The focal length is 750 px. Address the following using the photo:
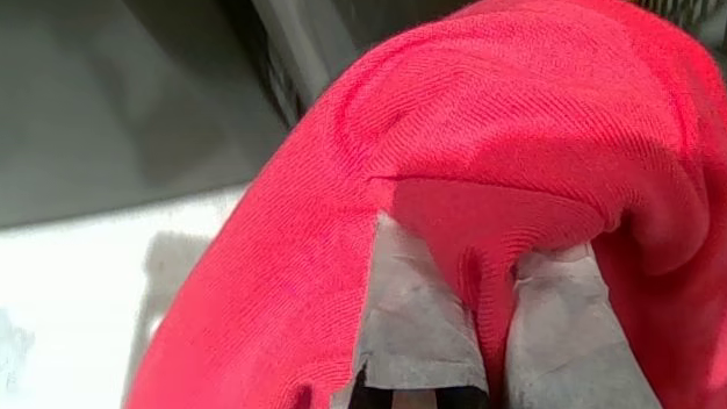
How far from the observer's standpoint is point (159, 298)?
80.2 cm

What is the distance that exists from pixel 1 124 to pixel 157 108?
0.12 metres

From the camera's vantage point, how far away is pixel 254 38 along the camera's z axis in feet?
1.98

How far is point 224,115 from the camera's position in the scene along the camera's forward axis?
26.22 inches

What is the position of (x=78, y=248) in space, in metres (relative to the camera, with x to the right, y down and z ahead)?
(-0.303, 0.047, 0.830)

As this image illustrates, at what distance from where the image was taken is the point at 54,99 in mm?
600

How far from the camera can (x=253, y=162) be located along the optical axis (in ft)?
2.50

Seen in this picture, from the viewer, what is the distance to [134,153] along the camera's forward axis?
2.308 ft

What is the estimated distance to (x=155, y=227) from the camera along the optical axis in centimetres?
82.6

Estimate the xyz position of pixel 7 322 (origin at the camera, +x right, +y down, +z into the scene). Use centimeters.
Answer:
(-37.1, 12.4, 81.4)

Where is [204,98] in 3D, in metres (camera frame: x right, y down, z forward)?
(-0.128, -0.087, 0.631)

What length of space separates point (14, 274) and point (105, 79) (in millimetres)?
347

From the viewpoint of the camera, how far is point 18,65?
1.816ft

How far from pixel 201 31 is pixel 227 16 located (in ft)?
0.07

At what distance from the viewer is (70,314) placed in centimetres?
80.8
